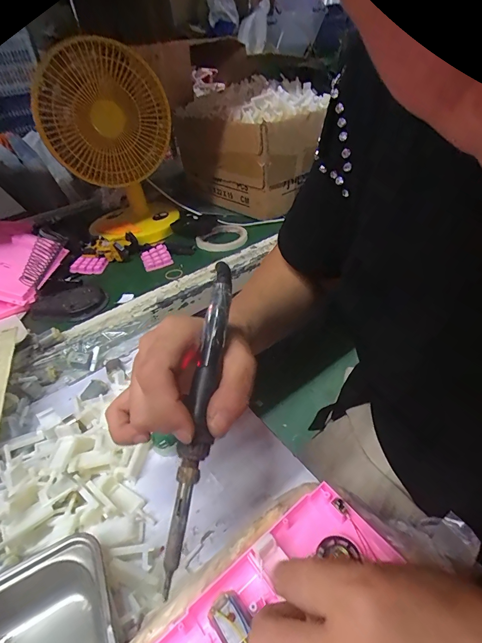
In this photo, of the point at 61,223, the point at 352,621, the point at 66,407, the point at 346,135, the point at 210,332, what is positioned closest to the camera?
the point at 352,621

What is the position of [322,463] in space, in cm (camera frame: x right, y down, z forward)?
(9.5, 16.6, 40.4)

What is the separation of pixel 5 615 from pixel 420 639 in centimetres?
26.9

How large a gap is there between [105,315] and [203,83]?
184.9 centimetres

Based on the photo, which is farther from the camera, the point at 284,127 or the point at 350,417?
the point at 284,127

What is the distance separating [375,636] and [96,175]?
2.222 feet

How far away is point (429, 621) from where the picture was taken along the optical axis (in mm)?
133

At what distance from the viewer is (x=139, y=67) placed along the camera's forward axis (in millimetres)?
580

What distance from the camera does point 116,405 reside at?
9.47 inches

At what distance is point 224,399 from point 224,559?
0.11 metres

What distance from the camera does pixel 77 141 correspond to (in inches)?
23.88

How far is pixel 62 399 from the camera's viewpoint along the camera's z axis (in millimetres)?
406

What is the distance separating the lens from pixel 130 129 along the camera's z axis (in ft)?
1.98

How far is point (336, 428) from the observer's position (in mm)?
429

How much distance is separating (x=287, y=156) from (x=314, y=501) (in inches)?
24.36

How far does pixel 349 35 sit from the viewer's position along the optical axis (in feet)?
4.87

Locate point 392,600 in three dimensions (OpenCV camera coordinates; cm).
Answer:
(6.0, 11.1, 13.7)

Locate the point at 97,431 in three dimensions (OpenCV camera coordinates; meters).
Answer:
(-0.136, 0.105, 0.329)

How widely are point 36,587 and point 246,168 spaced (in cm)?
70.2

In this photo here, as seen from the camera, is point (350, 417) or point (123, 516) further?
point (350, 417)

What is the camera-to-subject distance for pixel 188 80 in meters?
1.78

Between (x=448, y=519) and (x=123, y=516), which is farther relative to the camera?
(x=123, y=516)

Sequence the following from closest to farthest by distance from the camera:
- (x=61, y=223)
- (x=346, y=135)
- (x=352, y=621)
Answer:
(x=352, y=621) → (x=346, y=135) → (x=61, y=223)
